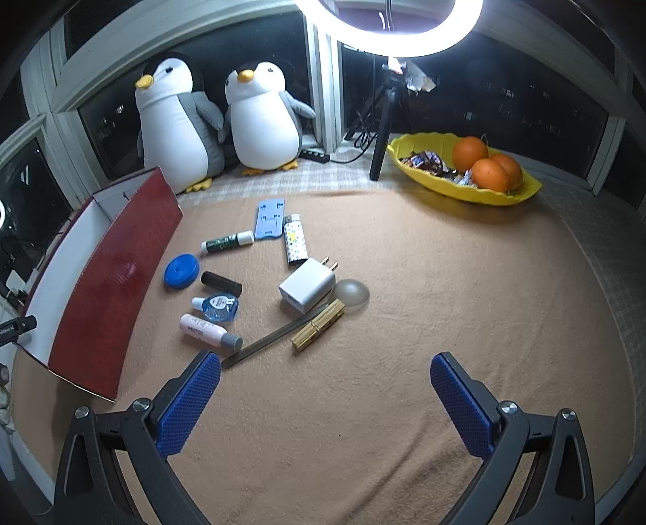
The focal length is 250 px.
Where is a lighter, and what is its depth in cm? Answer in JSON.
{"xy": [294, 239], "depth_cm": 29.4}
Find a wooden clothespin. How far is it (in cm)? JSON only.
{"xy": [318, 325], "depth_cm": 22.4}
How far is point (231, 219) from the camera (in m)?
0.34
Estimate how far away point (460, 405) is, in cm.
7.5
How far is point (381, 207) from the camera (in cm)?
33.6
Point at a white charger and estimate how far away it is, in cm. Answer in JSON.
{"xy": [306, 284], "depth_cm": 23.9}
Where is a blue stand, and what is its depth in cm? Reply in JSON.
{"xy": [268, 218], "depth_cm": 32.8}
